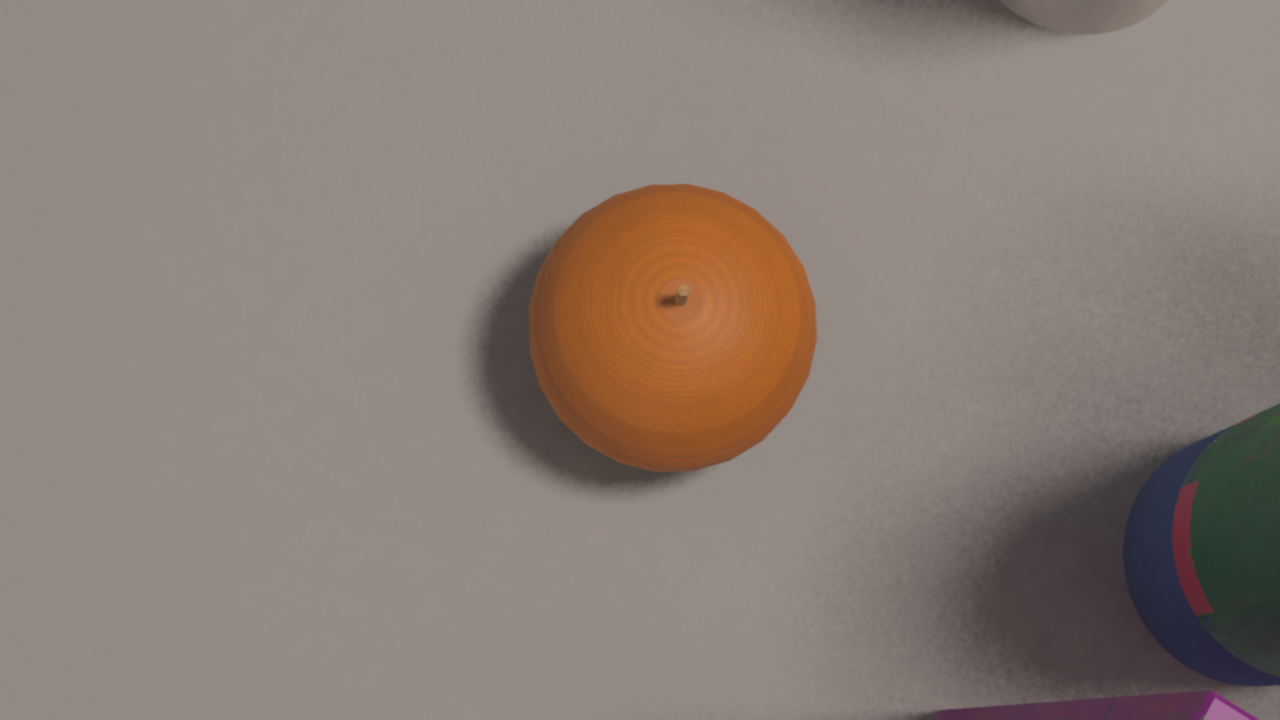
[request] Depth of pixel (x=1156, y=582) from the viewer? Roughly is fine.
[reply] around 47 centimetres
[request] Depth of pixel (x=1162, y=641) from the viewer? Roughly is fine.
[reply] around 49 centimetres
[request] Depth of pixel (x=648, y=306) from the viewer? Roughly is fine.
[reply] around 44 centimetres
